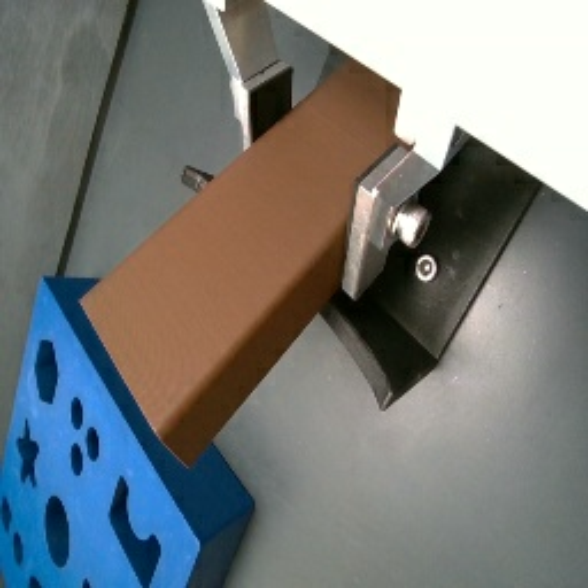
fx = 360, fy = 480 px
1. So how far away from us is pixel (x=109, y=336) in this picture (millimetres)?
108 millimetres
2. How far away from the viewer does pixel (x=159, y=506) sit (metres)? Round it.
0.22 metres
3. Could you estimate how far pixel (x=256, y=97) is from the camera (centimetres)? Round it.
14 centimetres
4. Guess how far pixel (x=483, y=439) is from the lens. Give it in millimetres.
166 millimetres
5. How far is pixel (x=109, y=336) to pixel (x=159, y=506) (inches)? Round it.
6 inches
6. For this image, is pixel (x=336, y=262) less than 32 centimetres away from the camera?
Yes
